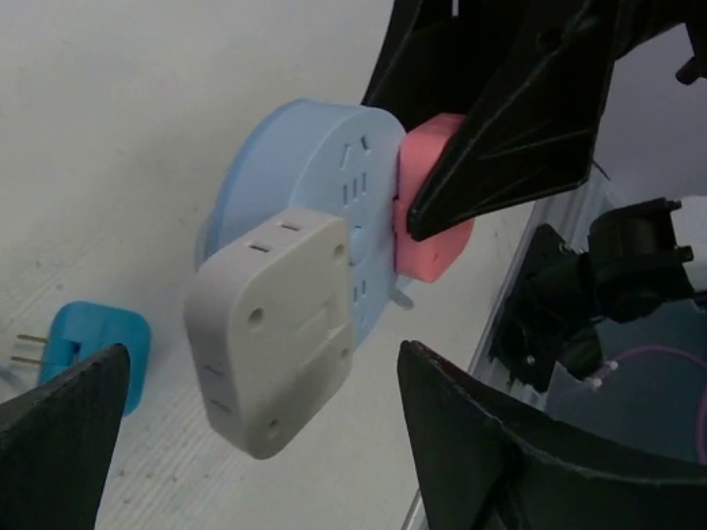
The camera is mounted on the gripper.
With y growing downward, would a filter keeping objects whose y is smaller than the y of the round blue socket keep the white plug at (268, 309)? No.
For an observer opposite the camera and looking at it, does the blue plug at (84, 327) appear to the right of the round blue socket? Yes.
If a laser pointer held at the blue plug at (84, 327) put its dot on the pink plug at (425, 262), in which direction across the image was it shining, right or left? Right.
If a gradient fades the image to black at its bottom edge, which of the round blue socket or the pink plug at (425, 262) would be dimmed more? The pink plug.
Looking through the wrist camera, on which side of the gripper would you not find the pink plug at (425, 262): left or right? Left.
